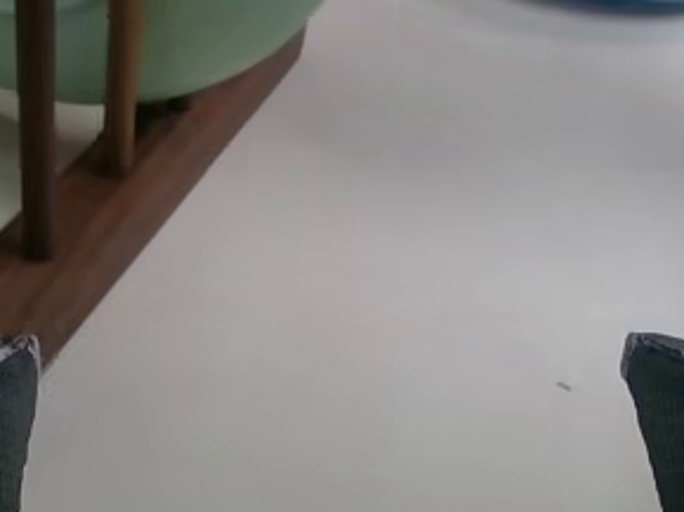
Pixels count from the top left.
Input: Locate the rack with one point.
Output: (x=62, y=227)
Input: What is the Euclidean distance between the point at (x=347, y=147) and the point at (x=364, y=230)? Roughly is fine. Spell it out.
Output: Four centimetres
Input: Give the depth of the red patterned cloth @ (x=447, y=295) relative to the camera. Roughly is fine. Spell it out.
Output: Not in view
